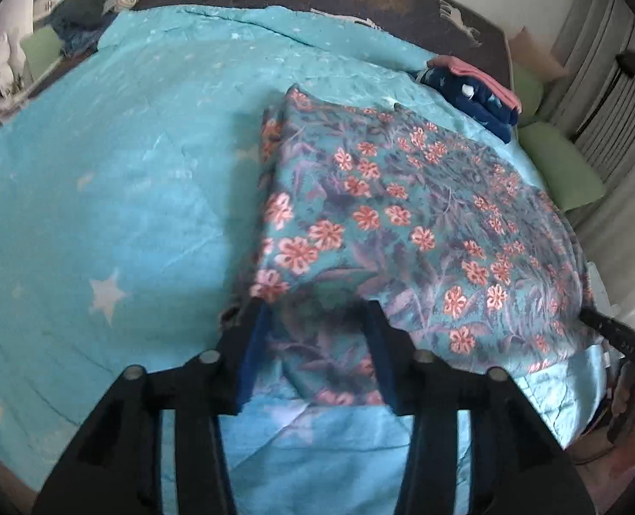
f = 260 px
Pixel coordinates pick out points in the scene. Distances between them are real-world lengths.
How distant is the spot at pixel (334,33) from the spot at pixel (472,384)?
Roughly 906mm in a straight line.

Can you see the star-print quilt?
yes

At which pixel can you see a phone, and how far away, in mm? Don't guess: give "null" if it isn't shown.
null

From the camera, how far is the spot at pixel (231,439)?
I'd estimate 90mm.

